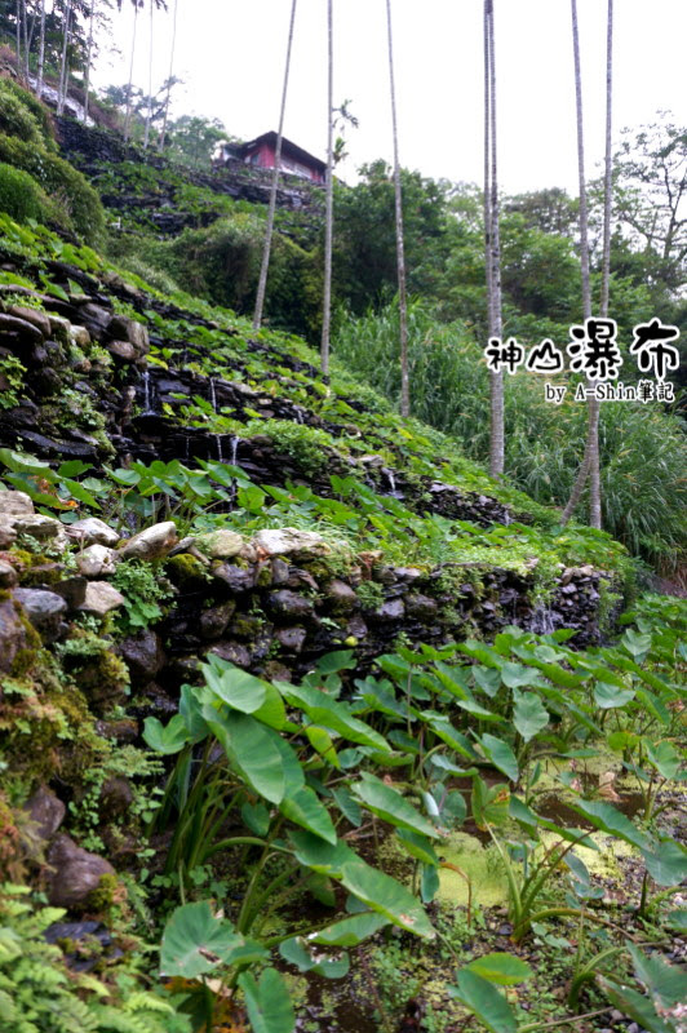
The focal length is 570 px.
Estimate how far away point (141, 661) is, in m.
1.70
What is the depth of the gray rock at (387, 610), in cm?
272.7
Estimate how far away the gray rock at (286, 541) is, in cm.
237.3
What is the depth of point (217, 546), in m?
2.08
